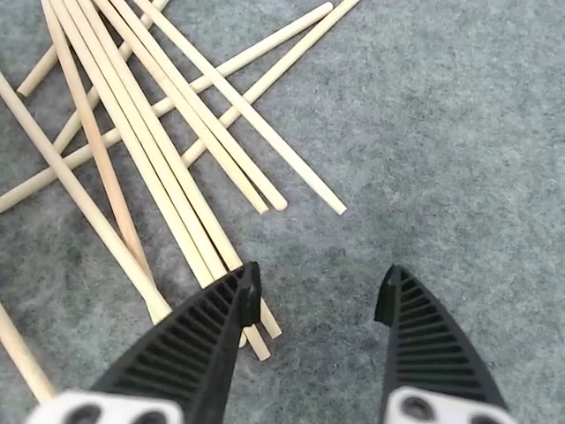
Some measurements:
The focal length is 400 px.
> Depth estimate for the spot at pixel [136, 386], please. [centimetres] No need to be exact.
8
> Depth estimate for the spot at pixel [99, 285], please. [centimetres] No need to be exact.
16
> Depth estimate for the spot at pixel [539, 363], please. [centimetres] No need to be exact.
16
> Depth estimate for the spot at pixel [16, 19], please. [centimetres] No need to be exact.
19
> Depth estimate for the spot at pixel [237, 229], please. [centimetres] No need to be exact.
17
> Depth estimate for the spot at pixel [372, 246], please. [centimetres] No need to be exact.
17
